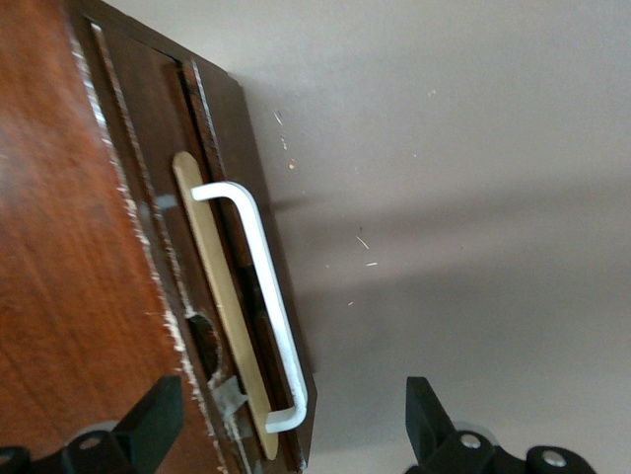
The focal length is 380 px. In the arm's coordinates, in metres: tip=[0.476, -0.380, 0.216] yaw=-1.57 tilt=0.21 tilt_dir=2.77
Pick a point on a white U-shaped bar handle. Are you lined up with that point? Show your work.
White U-shaped bar handle: at (283, 420)
Where the gripper would land: (325, 240)
Error right in the image ≈ -0.017 m
Error up in the image ≈ -0.069 m
Image right, in the arm's axes = (cos(yaw), sin(yaw)) = (cos(-1.57), sin(-1.57)) = (0.001, -1.000)
Image up, in the arm's axes = (-sin(yaw), cos(yaw)) = (1.000, 0.001)
Move = error right × image right + error up × image up = -0.017 × (0.001, -1.000) + (-0.069) × (1.000, 0.001) = (-0.069, 0.017) m
New position = tip + move = (0.476, -0.380) + (-0.069, 0.017) = (0.407, -0.363) m
Length of the move = √((-0.069)² + 0.017²) = 0.071 m
Lined up (within 0.02 m)? 0.071 ≥ 0.02, so no
